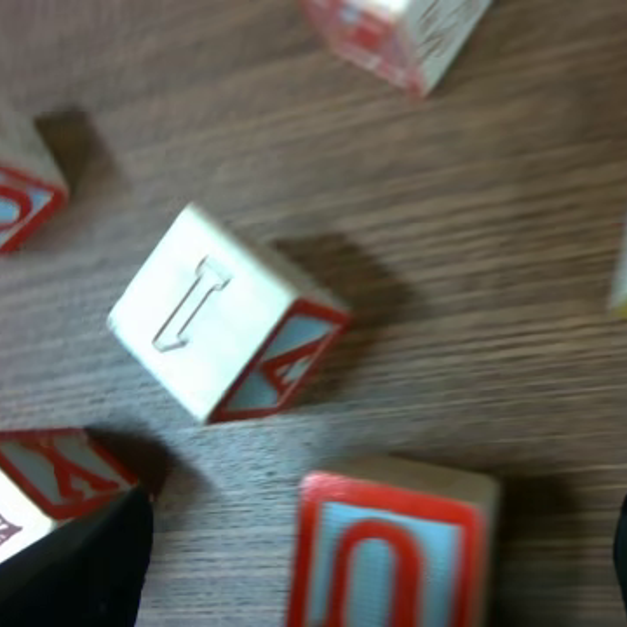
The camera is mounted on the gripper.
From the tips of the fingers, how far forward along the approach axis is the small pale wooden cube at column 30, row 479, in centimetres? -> 2.0
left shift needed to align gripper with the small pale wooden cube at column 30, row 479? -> Yes.
